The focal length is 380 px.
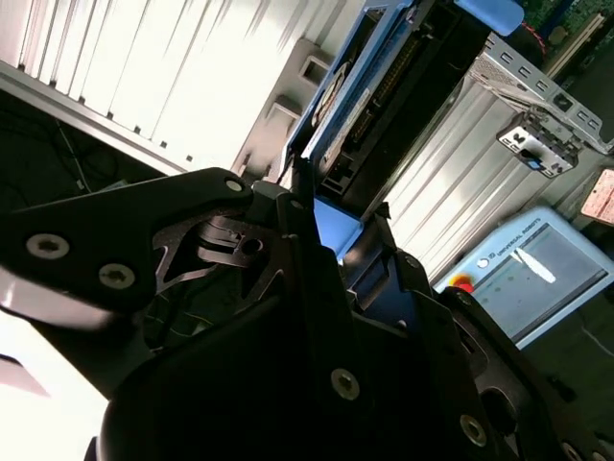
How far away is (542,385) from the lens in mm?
96

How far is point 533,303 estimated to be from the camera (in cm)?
64.1

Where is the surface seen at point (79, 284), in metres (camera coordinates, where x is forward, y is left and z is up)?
(0.063, 0.038, -0.009)

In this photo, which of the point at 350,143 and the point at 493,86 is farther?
the point at 493,86

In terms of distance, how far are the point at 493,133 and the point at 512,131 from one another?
0.143m

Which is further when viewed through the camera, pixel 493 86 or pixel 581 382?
pixel 581 382

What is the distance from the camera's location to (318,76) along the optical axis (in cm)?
46.1

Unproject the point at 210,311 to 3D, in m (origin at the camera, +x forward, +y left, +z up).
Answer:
(1.681, 0.420, -0.368)

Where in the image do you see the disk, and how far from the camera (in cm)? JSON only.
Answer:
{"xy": [384, 86], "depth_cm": 12.9}

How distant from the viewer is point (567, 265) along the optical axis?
0.603 meters

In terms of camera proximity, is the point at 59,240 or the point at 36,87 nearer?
the point at 59,240

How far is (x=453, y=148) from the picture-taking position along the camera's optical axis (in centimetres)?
54.1

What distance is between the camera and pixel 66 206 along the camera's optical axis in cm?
7.5

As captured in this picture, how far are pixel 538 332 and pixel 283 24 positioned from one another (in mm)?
658

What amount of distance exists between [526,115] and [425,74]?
33.9 centimetres

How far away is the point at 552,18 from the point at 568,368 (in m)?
1.972

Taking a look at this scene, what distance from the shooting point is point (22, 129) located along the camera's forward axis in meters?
1.314

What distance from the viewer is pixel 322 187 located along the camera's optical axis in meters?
0.142
